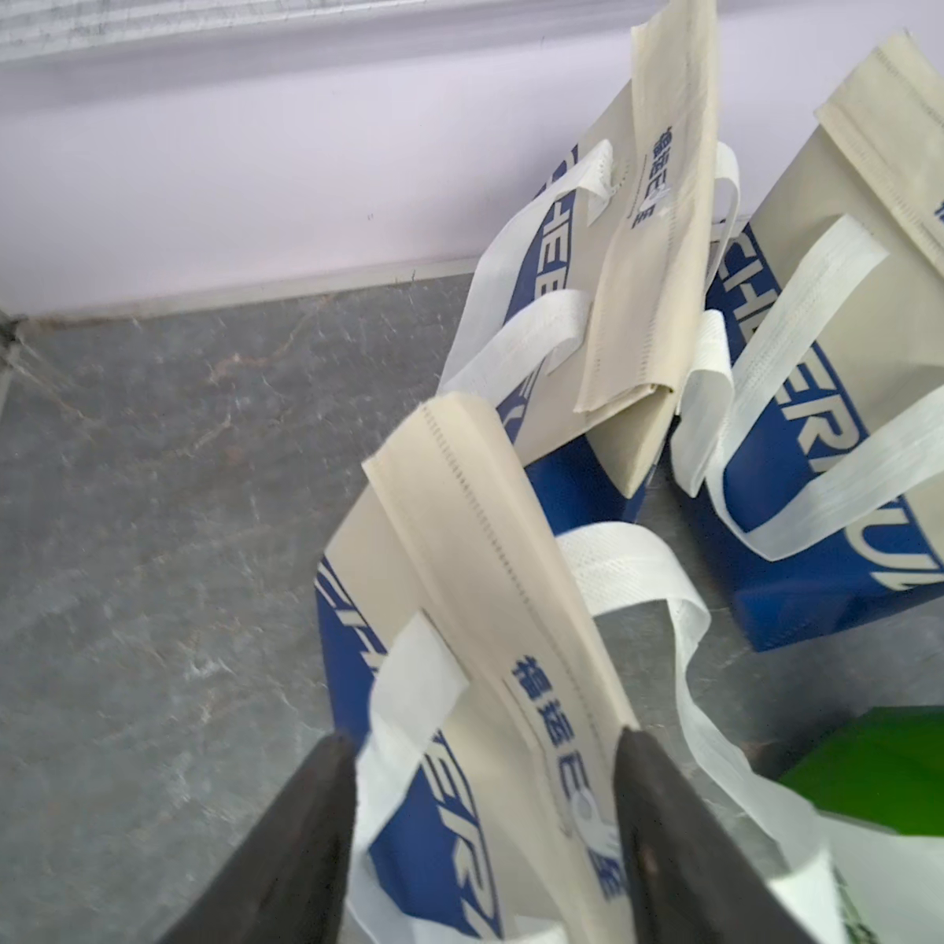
approach-axis distance from the fingertips to the bag at <879, 499> ... 13 centimetres
the bag at <879, 499> sideways correction ... right by 17 centimetres
